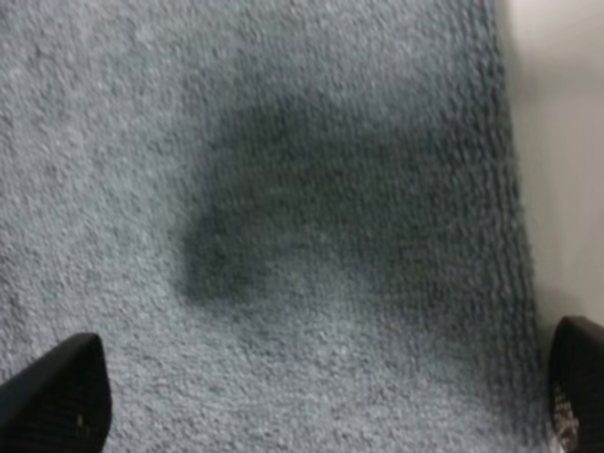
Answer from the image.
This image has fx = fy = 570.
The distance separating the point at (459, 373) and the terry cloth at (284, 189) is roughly 42 millimeters.
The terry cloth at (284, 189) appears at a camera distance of 100 millimeters.
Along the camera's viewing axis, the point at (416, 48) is 89 millimeters out.
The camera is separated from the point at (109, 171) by 113 millimeters.
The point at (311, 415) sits 105 millimeters from the camera.
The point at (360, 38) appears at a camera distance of 92 millimeters.
